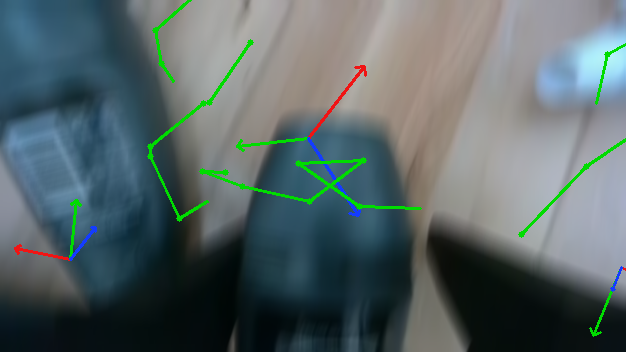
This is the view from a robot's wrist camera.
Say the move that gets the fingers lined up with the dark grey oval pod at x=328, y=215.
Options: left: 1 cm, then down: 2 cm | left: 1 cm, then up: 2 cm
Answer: left: 1 cm, then up: 2 cm
